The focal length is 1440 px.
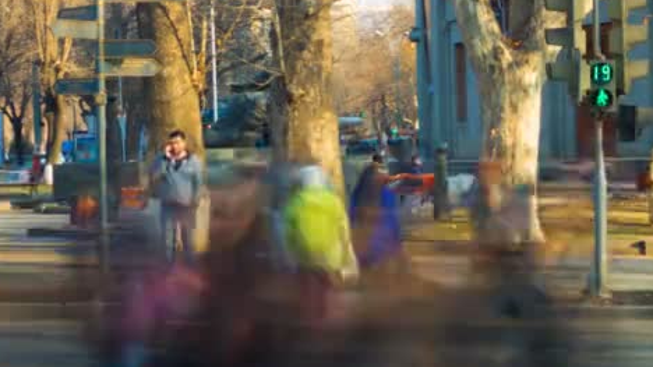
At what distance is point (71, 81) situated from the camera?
1679cm

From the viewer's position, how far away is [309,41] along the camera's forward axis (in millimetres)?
16800

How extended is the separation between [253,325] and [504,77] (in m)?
16.8

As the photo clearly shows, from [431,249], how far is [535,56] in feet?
36.7

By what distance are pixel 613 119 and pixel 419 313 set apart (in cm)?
1062

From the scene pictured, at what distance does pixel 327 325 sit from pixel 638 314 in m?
10.4

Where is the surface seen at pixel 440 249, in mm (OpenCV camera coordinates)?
(869, 501, 11021)

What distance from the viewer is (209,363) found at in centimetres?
555

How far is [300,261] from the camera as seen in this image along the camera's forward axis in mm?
6983

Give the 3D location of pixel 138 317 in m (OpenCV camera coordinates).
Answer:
(-0.72, 0.51, 5.51)

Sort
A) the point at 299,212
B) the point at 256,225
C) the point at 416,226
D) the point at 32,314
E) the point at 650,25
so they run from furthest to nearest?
1. the point at 650,25
2. the point at 416,226
3. the point at 32,314
4. the point at 299,212
5. the point at 256,225

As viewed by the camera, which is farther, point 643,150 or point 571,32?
point 643,150

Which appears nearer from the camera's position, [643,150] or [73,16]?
[73,16]

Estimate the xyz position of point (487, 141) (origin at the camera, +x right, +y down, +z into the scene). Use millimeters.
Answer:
(2538, -659, 22747)

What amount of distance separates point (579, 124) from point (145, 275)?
38.6 meters

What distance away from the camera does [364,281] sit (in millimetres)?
7789

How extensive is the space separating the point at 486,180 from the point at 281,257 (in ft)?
35.2

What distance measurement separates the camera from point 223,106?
41.1 metres

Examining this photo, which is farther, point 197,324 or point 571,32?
point 571,32

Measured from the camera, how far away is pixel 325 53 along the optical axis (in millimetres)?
16927

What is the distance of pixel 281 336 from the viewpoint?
573 centimetres

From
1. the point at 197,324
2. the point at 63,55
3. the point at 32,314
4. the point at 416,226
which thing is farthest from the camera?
the point at 63,55

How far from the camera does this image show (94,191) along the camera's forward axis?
26.4 m
